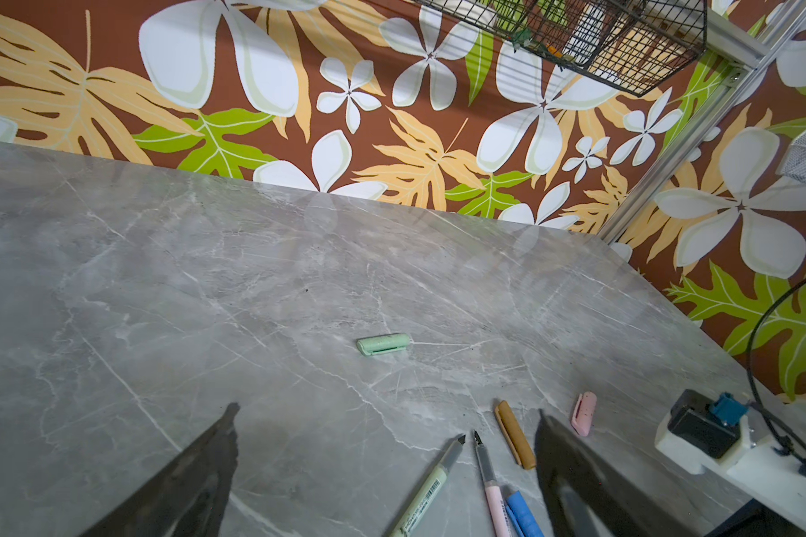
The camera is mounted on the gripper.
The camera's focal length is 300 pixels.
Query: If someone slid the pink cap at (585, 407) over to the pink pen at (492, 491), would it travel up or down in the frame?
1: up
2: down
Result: 2
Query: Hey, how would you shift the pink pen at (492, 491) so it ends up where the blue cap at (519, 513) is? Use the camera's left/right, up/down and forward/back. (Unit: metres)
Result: right by 0.019 metres; down by 0.012 metres; back by 0.007 metres
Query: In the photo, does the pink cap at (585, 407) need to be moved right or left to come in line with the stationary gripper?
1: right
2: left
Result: 2
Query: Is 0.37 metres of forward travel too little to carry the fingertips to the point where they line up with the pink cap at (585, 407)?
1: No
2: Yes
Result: 1
